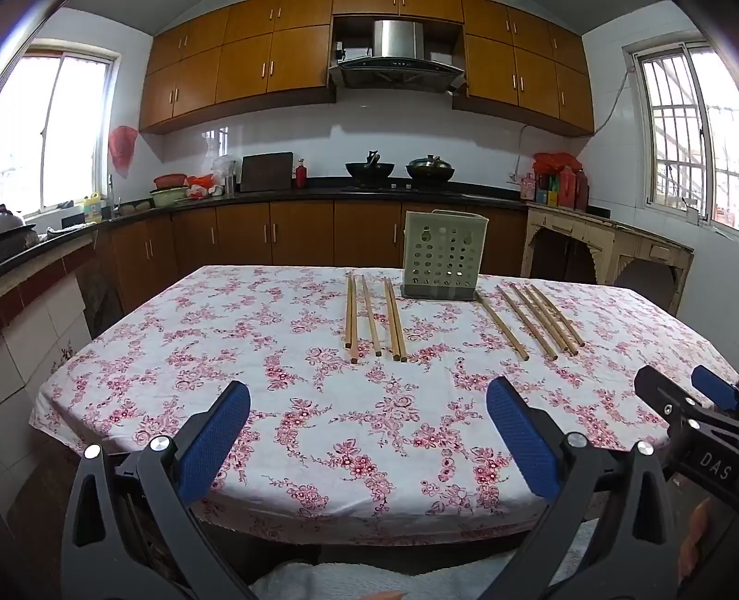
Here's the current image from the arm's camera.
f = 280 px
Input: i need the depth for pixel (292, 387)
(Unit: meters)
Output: 0.261
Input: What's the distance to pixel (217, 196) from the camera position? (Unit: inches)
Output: 70.4
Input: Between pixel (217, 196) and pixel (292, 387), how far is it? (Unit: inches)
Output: 79.9
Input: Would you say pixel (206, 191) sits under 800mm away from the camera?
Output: No
